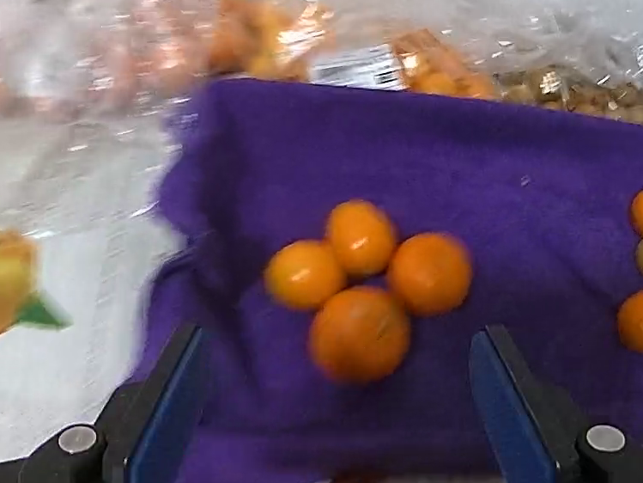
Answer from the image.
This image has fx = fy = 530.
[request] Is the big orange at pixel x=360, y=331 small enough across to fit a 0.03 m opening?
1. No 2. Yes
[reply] 1.
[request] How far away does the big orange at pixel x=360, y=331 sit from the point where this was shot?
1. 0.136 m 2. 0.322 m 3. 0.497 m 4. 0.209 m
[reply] 4.
